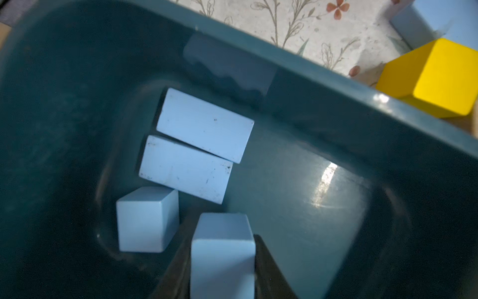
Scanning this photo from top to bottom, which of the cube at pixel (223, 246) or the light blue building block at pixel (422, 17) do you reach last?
the cube
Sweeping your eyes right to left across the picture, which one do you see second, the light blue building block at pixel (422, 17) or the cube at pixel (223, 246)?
the cube
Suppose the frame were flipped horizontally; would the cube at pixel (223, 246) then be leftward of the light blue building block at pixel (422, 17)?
no
